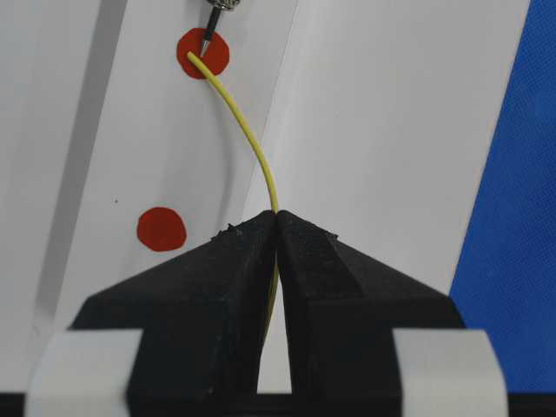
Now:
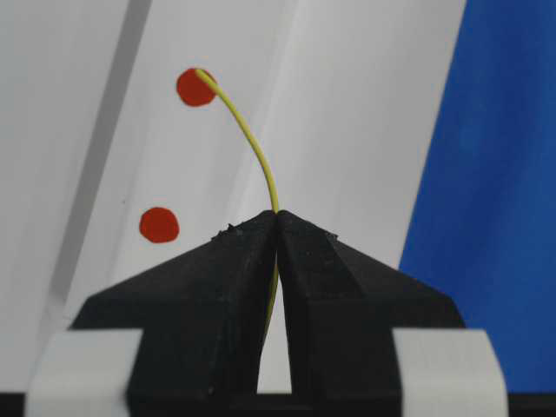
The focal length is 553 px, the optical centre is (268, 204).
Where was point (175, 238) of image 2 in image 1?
[181, 245]
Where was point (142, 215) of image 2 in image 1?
[140, 217]
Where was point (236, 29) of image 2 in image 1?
out of view
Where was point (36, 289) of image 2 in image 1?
[21, 301]
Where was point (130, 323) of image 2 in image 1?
on the gripper
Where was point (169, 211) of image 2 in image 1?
[174, 212]
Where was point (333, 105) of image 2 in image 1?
[375, 69]
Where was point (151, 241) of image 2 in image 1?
[152, 249]
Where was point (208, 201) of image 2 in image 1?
[221, 198]
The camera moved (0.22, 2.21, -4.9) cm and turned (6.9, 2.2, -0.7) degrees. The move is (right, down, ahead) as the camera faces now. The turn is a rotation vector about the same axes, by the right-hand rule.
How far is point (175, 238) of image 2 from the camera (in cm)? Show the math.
Match in image 1: (181, 245)
Lens distortion: small
With the camera's turn undone = (181, 245) rotated by (-6.9, -2.2, 0.7) degrees = (157, 312)
Shift in y = 312 - 238 = 74 px
Pixels from centre = 312 - 204 = 108 px
Depth = (focal length * move down - pixels from centre * move ahead) / shift = (553 * 2.21 - 108 * (-4.9)) / 74 = (1222.13 - (-529.2)) / 74 = 1751.33 / 74 = 23.7 cm
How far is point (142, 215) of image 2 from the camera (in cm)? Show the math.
Match in image 1: (140, 217)
Lens distortion: small
With the camera's turn undone = (140, 217) rotated by (-6.9, -2.2, 0.7) degrees = (115, 283)
Shift in y = 283 - 215 = 68 px
Pixels from centre = 283 - 204 = 79 px
Depth = (focal length * move down - pixels from centre * move ahead) / shift = (553 * 2.21 - 79 * (-4.9)) / 68 = (1222.13 - (-387.1)) / 68 = 1609.23 / 68 = 23.7 cm
